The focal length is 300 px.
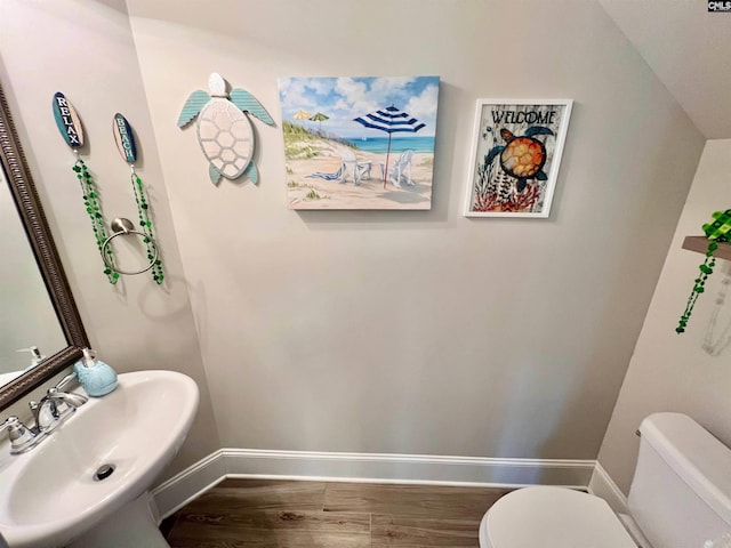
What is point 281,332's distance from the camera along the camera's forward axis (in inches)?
52.3

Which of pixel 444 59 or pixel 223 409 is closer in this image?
pixel 444 59

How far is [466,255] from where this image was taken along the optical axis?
3.87 ft

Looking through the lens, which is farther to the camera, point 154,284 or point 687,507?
point 154,284

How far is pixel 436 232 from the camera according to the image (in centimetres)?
116

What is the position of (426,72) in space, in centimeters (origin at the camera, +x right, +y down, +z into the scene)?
(20, -66, 99)

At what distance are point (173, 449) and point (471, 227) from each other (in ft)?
3.94

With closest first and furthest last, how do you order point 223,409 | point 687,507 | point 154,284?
point 687,507 → point 154,284 → point 223,409

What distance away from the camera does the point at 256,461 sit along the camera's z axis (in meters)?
1.57

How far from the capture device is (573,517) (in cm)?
97

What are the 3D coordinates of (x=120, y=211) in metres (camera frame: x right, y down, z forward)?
(-0.86, -0.22, 1.05)

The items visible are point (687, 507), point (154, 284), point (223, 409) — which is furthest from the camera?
point (223, 409)

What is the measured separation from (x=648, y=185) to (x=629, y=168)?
3.8 inches

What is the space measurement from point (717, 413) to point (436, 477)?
1145mm

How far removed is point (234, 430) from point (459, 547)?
1.16 m

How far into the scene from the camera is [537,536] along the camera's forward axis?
926 mm

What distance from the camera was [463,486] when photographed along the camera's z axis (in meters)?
1.56

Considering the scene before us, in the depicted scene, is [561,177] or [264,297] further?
[264,297]

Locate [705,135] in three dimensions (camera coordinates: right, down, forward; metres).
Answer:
(1.13, -0.46, 1.00)

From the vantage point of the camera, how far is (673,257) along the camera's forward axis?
3.69ft

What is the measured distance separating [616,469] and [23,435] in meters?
2.18

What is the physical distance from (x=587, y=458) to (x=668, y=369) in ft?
2.16

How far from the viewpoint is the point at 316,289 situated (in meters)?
1.26
